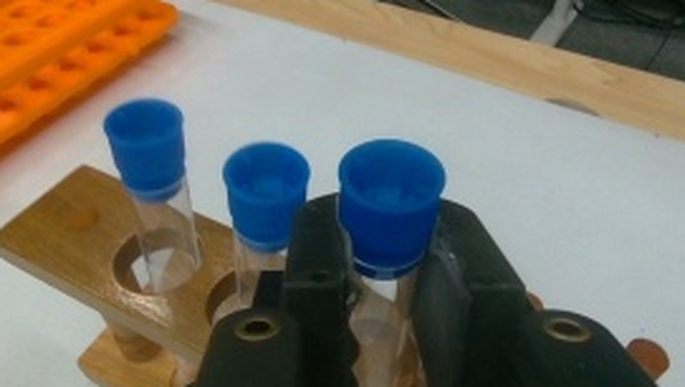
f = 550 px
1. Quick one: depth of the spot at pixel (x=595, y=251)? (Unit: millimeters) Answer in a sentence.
The scene depth at the spot at pixel (x=595, y=251) is 252 mm.
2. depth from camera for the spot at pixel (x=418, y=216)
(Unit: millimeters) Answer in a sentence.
In camera coordinates, the spot at pixel (x=418, y=216) has a depth of 80 mm.
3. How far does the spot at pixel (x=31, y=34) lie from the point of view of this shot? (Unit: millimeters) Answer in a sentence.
Measured from the camera, the spot at pixel (x=31, y=34) is 295 mm away.
